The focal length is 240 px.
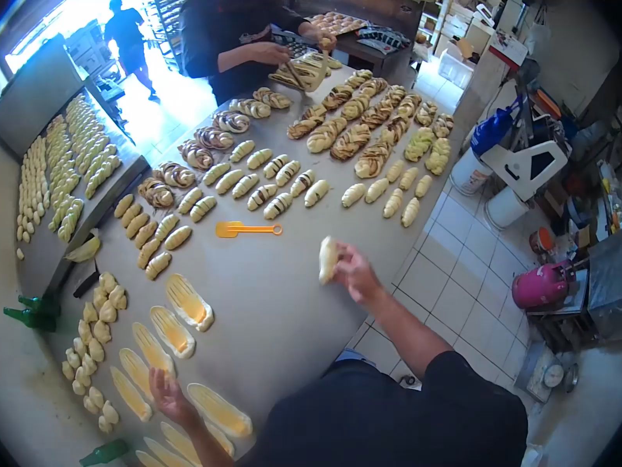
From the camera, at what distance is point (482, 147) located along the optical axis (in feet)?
4.179

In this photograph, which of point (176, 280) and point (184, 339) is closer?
point (184, 339)

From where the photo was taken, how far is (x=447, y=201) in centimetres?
165.9

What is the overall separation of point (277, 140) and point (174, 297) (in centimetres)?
62.3

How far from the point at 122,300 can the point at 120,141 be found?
692mm

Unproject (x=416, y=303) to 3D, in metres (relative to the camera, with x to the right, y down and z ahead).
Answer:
(0.691, 0.453, 1.399)

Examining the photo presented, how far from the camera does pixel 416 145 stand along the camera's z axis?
0.733 metres

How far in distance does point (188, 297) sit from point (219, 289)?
10.3cm

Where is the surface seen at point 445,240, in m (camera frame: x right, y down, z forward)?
(0.990, 0.050, 1.563)

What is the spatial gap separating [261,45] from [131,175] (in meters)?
0.662

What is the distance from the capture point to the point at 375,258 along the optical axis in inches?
24.83

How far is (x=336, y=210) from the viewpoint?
0.675 m

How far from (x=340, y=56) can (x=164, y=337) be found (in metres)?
1.796

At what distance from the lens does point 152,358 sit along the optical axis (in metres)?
0.488

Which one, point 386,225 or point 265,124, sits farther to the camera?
point 265,124

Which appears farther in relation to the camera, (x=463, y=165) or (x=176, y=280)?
(x=463, y=165)

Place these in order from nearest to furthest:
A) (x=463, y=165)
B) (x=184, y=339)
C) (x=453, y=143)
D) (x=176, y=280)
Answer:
(x=184, y=339) → (x=176, y=280) → (x=453, y=143) → (x=463, y=165)

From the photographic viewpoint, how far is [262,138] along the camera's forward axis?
2.634 feet

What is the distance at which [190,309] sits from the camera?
0.558m

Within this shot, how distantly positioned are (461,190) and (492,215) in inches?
14.48

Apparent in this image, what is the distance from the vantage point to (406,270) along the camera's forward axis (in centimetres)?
145.2

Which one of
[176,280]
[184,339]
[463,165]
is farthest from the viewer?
[463,165]

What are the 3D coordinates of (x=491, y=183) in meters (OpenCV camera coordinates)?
(1.727, -0.475, 1.763)
